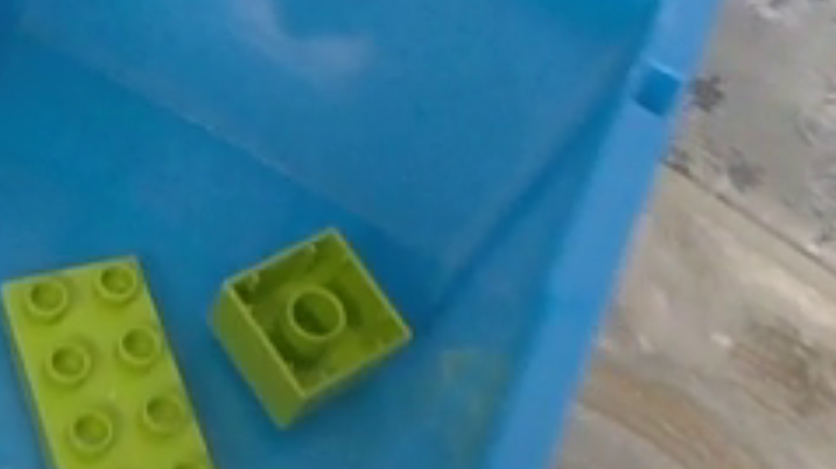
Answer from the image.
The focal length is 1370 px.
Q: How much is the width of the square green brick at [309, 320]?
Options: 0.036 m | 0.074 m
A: 0.036 m
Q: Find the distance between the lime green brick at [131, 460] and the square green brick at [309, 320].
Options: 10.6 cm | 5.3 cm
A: 5.3 cm
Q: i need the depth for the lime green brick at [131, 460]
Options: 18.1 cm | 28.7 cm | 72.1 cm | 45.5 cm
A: 28.7 cm
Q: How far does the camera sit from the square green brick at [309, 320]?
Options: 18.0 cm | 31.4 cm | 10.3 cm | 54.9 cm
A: 31.4 cm
